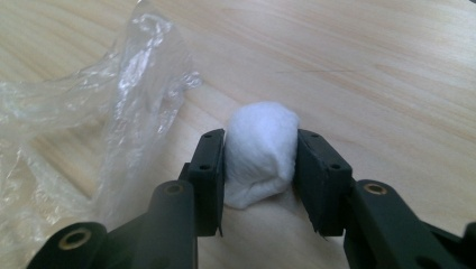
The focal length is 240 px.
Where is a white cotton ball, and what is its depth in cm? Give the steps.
Pixel: (262, 131)
Endpoints: (261, 102), (261, 198)
Apparent size = 198 − 102 = 96 px
Actual size ≈ 3.8 cm
Depth = focal length × actual size ÷ apparent size = 240 × 3.8 ÷ 96 = 9.5 cm
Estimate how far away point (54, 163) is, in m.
0.128
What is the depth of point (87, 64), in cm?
15.5
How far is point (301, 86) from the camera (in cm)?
13.2
